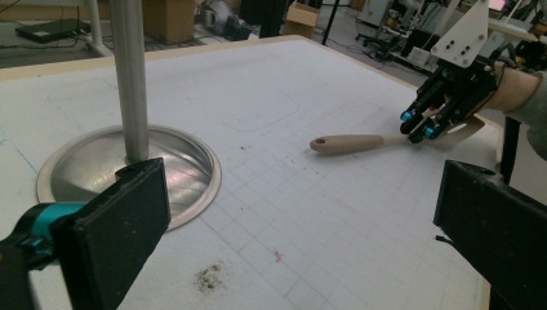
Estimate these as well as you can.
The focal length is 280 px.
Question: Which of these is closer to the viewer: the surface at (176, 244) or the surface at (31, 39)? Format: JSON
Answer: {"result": "surface at (176, 244)"}

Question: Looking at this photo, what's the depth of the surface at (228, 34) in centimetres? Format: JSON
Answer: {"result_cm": 227.2}

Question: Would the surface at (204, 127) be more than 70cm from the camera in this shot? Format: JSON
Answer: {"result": false}

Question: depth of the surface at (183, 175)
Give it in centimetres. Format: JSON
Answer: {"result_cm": 26.3}

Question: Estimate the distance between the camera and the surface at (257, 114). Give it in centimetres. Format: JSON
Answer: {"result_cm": 39.1}

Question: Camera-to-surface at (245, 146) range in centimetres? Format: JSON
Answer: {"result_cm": 32.5}

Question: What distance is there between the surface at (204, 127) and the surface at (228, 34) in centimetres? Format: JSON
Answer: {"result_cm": 216.9}

